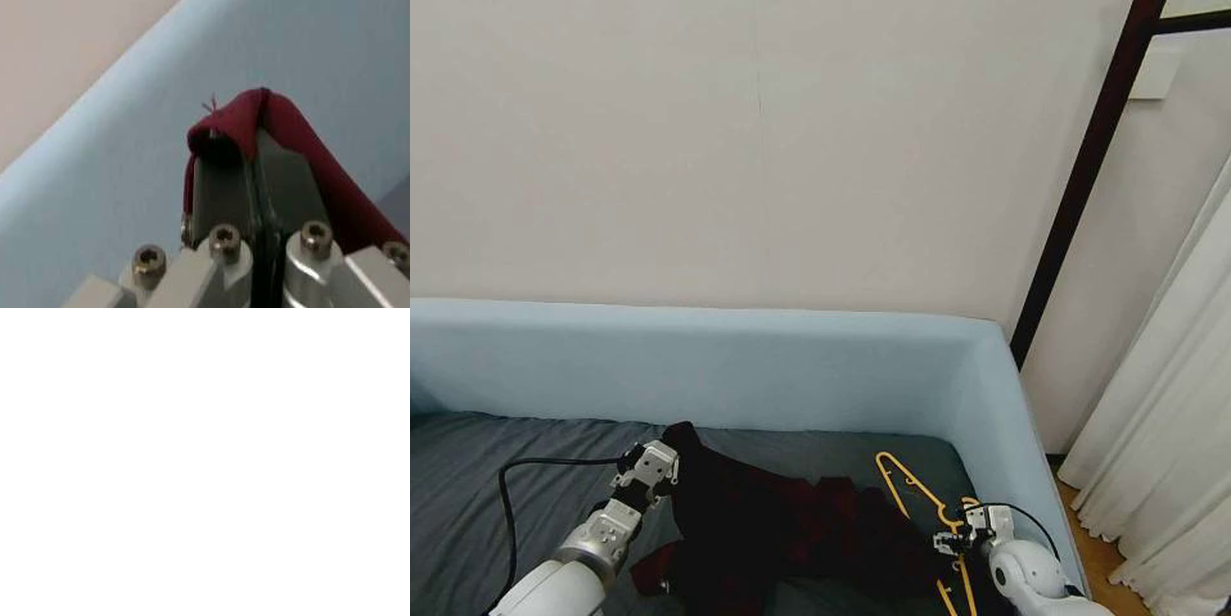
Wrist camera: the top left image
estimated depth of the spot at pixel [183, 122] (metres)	0.57
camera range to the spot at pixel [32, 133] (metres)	0.68
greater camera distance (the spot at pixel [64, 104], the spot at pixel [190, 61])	spot at pixel [64, 104]
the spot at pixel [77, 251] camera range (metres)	0.62
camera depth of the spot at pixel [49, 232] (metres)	0.61
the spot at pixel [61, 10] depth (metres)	0.62
